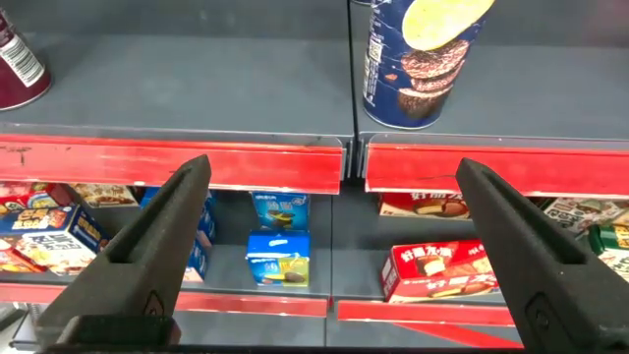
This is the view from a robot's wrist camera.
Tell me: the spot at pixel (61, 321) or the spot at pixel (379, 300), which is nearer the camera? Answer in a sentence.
Of the two, the spot at pixel (61, 321) and the spot at pixel (379, 300), the one nearest the camera is the spot at pixel (61, 321).
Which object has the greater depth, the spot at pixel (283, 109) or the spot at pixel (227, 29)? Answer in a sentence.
Checking the spot at pixel (283, 109) against the spot at pixel (227, 29), the farther from the camera turns out to be the spot at pixel (227, 29).
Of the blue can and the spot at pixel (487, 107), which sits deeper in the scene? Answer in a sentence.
Of the blue can and the spot at pixel (487, 107), the one with the larger depth is the spot at pixel (487, 107).
